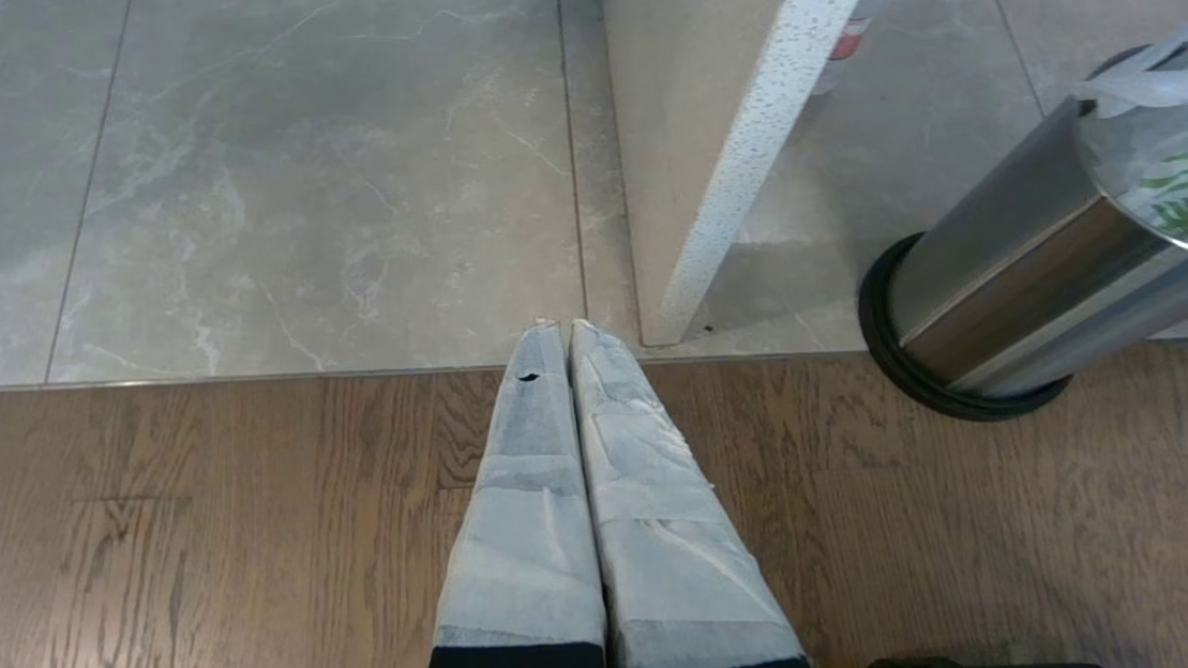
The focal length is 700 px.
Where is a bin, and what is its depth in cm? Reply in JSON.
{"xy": [1006, 272], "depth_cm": 61.3}
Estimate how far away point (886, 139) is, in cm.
90.5
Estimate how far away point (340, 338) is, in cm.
82.2
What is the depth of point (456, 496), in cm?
75.2
